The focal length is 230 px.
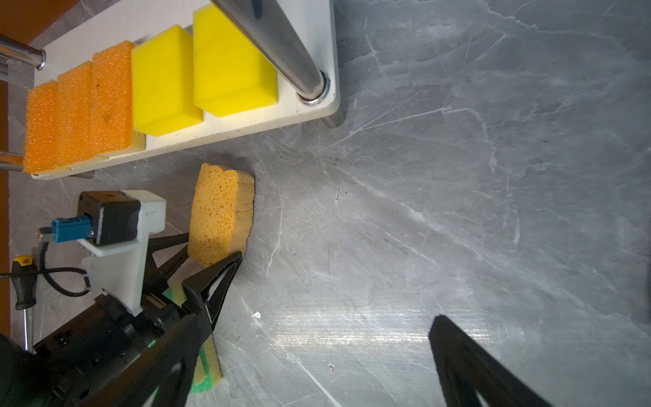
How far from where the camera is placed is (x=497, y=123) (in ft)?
0.670

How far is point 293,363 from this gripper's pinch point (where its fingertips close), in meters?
0.211

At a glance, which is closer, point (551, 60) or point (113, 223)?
point (113, 223)

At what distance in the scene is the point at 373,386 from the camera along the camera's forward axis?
230 millimetres

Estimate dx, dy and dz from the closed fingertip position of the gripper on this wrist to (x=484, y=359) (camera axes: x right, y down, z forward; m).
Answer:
(0.051, -0.005, -0.026)

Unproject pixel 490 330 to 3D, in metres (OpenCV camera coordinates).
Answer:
(0.150, 0.109, 0.198)

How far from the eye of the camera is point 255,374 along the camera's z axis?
27.7 cm

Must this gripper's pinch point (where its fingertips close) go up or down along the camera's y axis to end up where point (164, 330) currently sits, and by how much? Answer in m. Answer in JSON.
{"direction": "down", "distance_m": 0.054}

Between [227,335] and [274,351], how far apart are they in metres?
0.071

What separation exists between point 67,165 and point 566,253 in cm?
54.5

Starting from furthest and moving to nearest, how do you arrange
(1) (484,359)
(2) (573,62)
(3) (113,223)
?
(2) (573,62) → (3) (113,223) → (1) (484,359)

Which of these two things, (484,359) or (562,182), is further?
(562,182)

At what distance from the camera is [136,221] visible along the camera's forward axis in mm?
180

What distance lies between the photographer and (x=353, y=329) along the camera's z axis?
23.9 centimetres

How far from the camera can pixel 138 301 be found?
195 mm

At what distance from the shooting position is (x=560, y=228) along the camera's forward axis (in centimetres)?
18.6

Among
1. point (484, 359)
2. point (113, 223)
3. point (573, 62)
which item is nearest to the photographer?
point (484, 359)

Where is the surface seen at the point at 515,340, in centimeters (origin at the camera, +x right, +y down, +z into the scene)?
(16.7, 11.3, 19.2)

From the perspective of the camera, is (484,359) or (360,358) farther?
(360,358)

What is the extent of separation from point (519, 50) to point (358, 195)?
18.5cm

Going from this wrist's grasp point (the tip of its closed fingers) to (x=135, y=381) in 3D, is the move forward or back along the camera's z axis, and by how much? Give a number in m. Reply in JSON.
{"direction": "back", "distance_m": 0.031}

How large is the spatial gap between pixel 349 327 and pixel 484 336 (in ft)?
0.394

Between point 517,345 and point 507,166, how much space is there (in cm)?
14.3

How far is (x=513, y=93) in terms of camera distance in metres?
0.201

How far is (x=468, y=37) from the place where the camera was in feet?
0.707

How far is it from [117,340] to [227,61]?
232mm

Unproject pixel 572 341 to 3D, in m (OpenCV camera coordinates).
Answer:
(0.201, 0.107, 0.180)
